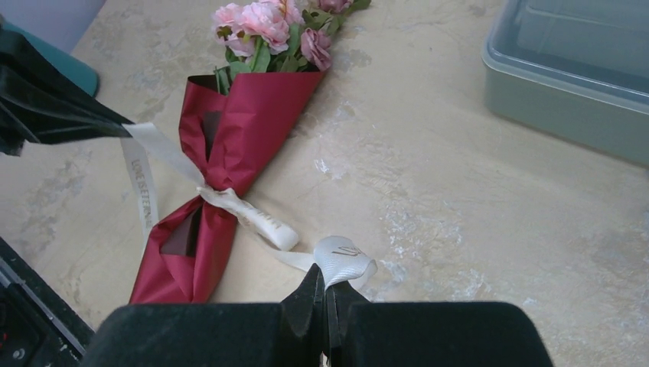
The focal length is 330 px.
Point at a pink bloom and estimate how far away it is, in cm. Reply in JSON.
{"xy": [314, 40], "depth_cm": 43.2}
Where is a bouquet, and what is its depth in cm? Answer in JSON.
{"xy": [244, 102], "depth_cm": 39.4}
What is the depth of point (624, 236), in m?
0.32
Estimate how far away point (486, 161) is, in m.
0.38
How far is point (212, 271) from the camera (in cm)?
39.7
